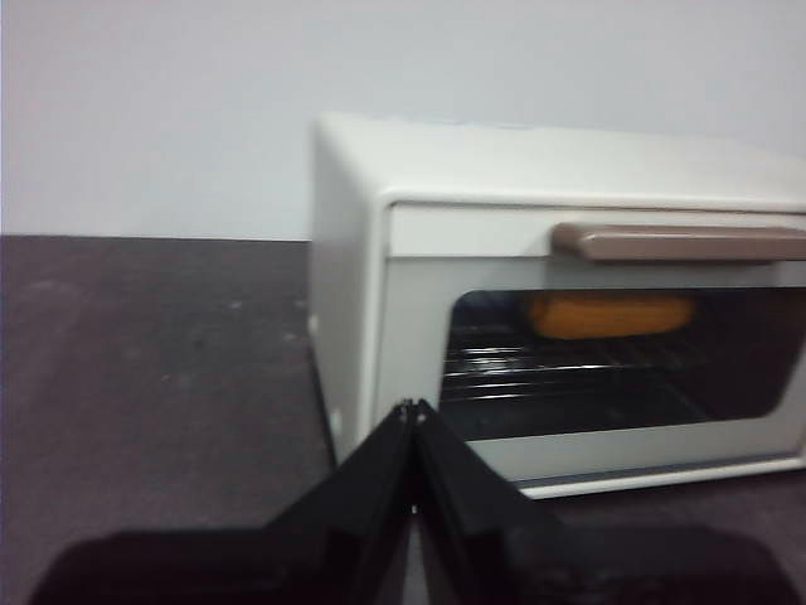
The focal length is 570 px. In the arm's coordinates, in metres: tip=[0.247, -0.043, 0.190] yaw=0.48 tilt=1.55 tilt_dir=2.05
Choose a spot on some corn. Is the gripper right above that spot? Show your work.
Corn: pixel (611, 314)
Going straight down, the gripper lands: below the image
Error right in the image ≈ 0.135 m
Error up in the image ≈ 0.242 m
Image right, in the arm's axes = (cos(yaw), sin(yaw)) = (cos(0.48), sin(0.48)) = (0.887, 0.462)
Image up, in the arm's axes = (-sin(yaw), cos(yaw)) = (-0.462, 0.887)
Move = error right * image right + error up * image up = 0.135 * (0.887, 0.462) + 0.242 * (-0.462, 0.887) = (0.008, 0.277) m
Goal = tip + move = (0.247, -0.043) + (0.008, 0.277) = (0.255, 0.234) m
Length of the move = sqrt(0.008^2 + 0.277^2) = 0.277 m
Lined up (within 0.02 m)? 0.277 >= 0.02, so no
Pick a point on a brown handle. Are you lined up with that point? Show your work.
Brown handle: pixel (679, 241)
Going straight down, the gripper lands: below the image
Error right in the image ≈ 0.109 m
Error up in the image ≈ 0.130 m
Image right, in the arm's axes = (cos(yaw), sin(yaw)) = (cos(0.48), sin(0.48)) = (0.887, 0.462)
Image up, in the arm's axes = (-sin(yaw), cos(yaw)) = (-0.462, 0.887)
Move = error right * image right + error up * image up = 0.109 * (0.887, 0.462) + 0.130 * (-0.462, 0.887) = (0.037, 0.166) m
Goal = tip + move = (0.247, -0.043) + (0.037, 0.166) = (0.284, 0.123) m
Length of the move = sqrt(0.037^2 + 0.166^2) = 0.170 m
Lined up (within 0.02 m)? 0.170 >= 0.02, so no
